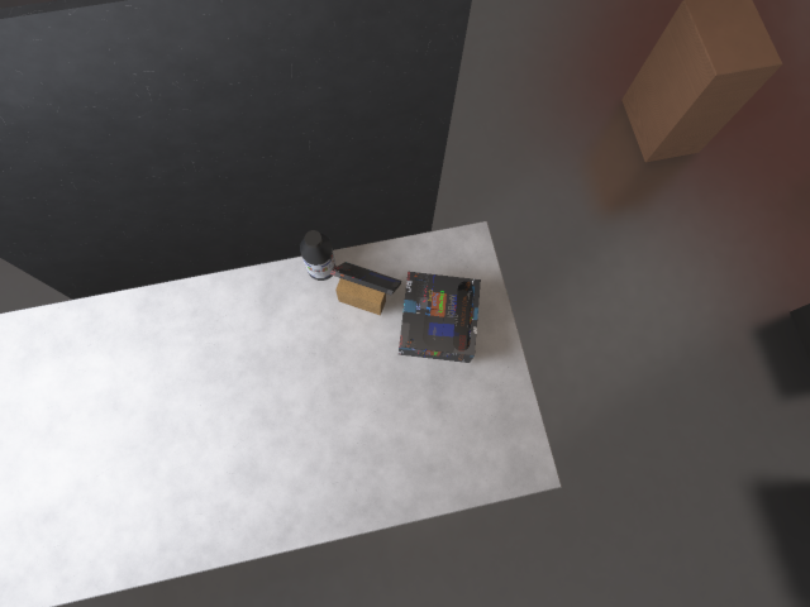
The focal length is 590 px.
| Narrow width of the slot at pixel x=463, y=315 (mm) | 32 mm |
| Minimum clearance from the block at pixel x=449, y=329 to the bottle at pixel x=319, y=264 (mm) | 145 mm |
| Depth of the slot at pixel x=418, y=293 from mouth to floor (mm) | 4 mm |
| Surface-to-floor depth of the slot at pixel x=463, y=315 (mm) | 53 mm |
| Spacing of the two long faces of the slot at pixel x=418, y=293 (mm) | 18 mm |
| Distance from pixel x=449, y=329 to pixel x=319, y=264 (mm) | 270 mm |
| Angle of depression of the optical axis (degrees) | 73 degrees |
